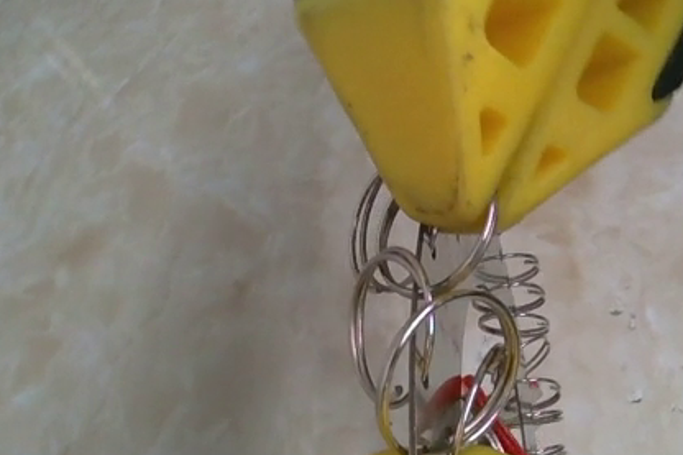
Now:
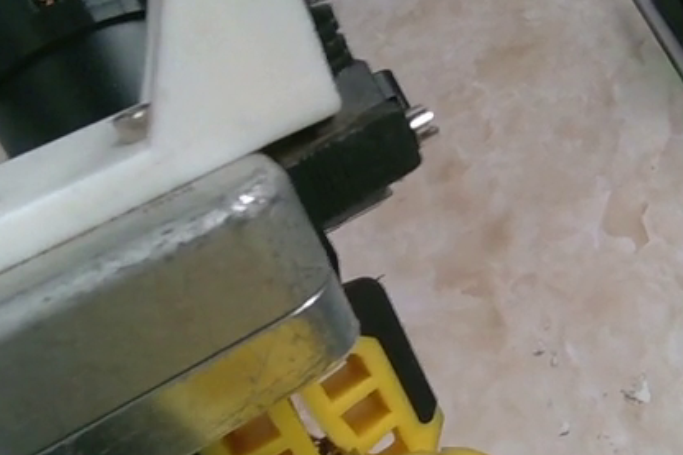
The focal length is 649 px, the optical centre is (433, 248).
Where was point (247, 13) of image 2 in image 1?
moved
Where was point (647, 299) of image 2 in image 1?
out of view
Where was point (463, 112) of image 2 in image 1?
hidden
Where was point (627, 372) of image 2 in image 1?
out of view
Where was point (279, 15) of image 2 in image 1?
moved
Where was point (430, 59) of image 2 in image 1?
out of view
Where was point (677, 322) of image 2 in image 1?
out of view
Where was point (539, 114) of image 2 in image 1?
hidden
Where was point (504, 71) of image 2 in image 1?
hidden
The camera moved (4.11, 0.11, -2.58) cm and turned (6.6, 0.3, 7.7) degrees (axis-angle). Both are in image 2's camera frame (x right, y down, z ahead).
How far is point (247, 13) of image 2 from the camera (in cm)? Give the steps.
Same point in image 1: it moved, so can't triangulate
Estimated depth ≈ 6.8 cm
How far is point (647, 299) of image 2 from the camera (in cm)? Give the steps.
Same point in image 1: out of view, so can't triangulate
Estimated depth ≈ 35.6 cm
